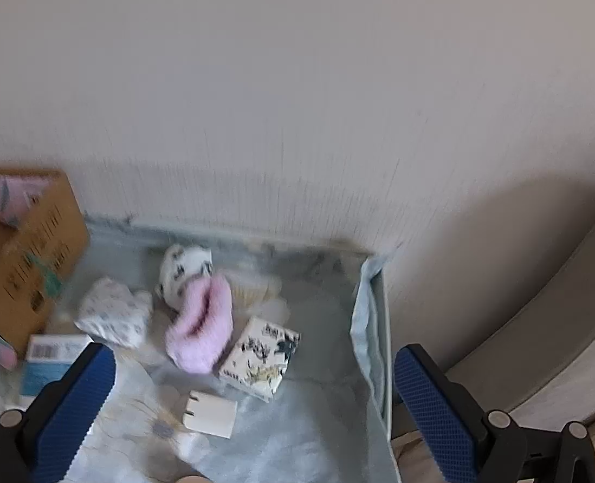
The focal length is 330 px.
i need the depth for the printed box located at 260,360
25.5 cm.
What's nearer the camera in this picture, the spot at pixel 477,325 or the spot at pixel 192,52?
The spot at pixel 192,52, it seems.
